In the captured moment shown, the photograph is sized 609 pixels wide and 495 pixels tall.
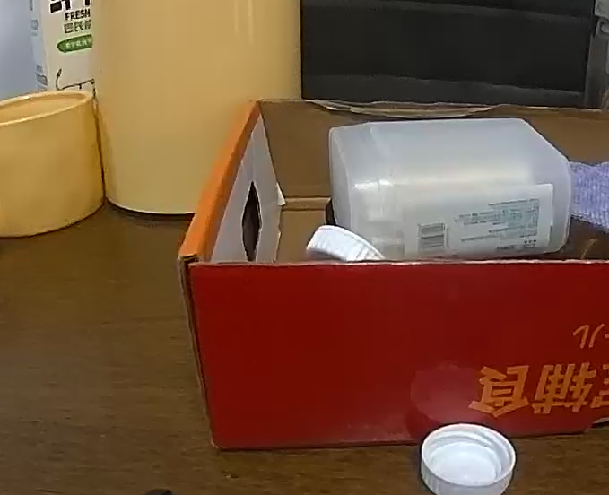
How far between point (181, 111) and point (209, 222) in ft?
0.649

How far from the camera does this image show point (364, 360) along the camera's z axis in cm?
20.1

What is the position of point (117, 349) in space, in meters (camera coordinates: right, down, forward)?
(-0.083, 0.043, 0.286)

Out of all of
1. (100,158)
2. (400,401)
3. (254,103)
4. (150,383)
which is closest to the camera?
(400,401)

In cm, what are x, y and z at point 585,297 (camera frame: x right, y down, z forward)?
(8.5, 1.4, 19.0)

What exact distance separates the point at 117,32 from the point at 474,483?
12.99 inches

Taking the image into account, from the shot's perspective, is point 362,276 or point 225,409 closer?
point 362,276

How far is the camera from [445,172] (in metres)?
0.234

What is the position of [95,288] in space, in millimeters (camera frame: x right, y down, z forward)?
(-110, 19, 339)

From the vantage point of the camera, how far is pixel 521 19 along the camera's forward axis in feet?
1.592

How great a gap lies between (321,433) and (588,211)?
5.08 inches

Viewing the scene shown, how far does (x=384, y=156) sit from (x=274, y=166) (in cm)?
17.5

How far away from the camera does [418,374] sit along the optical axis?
0.668ft

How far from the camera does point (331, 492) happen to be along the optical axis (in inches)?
7.89

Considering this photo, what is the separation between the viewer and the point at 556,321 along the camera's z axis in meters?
0.195

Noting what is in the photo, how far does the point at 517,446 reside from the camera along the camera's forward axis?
0.214 metres

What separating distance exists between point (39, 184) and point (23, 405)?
19.1 centimetres

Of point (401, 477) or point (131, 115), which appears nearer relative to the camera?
point (401, 477)

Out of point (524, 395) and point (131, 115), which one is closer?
point (524, 395)

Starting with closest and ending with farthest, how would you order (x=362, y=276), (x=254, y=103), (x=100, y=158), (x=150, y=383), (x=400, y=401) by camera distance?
(x=362, y=276) < (x=400, y=401) < (x=150, y=383) < (x=254, y=103) < (x=100, y=158)

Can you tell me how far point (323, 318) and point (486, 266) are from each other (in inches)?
1.94

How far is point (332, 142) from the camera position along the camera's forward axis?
261 mm

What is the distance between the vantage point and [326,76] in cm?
52.8
